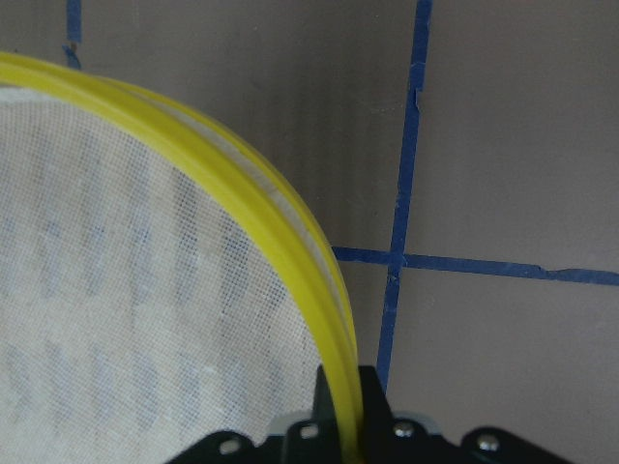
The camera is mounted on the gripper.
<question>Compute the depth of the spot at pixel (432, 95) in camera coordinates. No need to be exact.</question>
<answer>about 31 centimetres</answer>
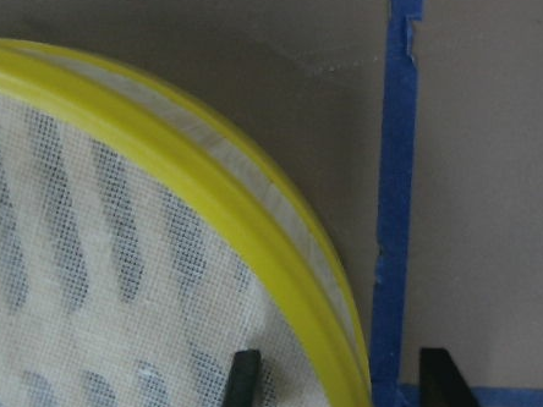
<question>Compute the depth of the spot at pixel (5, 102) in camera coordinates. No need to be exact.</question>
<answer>about 14 centimetres</answer>
